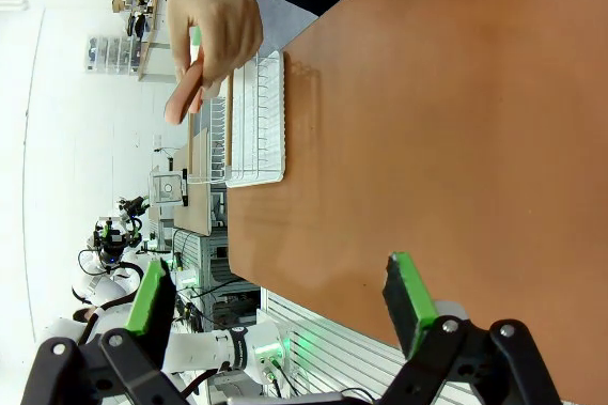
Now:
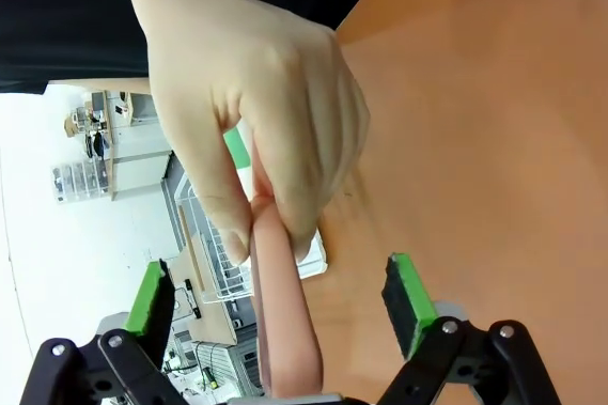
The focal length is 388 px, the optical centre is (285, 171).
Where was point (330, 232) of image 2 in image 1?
[292, 152]
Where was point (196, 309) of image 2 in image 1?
[185, 197]
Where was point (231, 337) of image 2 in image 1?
[206, 228]
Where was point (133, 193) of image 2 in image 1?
[159, 79]
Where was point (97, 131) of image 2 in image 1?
[142, 14]
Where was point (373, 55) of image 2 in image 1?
[354, 29]
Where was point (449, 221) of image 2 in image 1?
[363, 166]
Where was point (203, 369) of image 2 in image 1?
[175, 253]
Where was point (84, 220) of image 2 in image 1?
[107, 93]
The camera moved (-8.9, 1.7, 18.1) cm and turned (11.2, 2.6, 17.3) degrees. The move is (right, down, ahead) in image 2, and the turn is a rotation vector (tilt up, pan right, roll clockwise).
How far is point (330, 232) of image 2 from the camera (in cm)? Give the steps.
Same point in image 1: (292, 152)
Lens distortion: small
Corrected for the turn = (292, 152) rotated by (-11.2, -2.6, -17.3) degrees = (280, 229)
Shift in x = 280 - 330 = -50 px
Pixels from centre = 280 - 285 = -5 px
Depth = (focal length * move right - pixels from centre * move ahead) / shift = (388 * (-8.9) - (-5) * 18.1) / (-50) = (-3453.2 - (-90.5)) / (-50) = -3362.7 / (-50) = 67.3 cm
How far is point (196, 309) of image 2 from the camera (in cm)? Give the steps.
Same point in image 1: (185, 197)
Lens distortion: too large to triangulate
Depth ~ 226.8 cm
